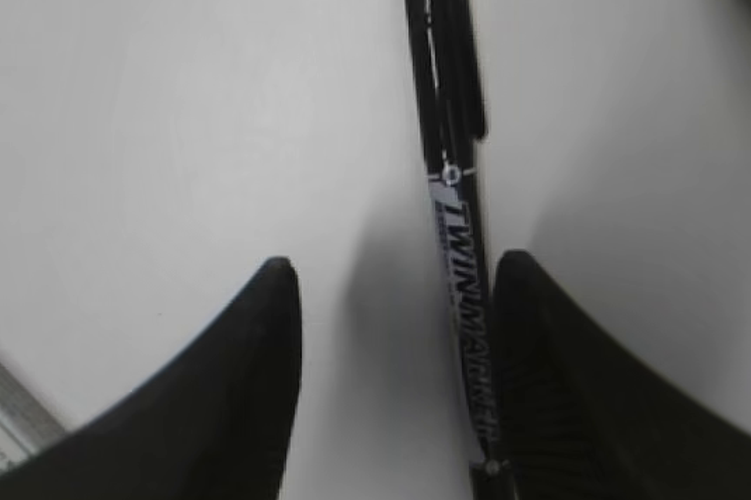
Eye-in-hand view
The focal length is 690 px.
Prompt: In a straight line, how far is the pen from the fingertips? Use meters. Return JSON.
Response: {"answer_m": 0.058}

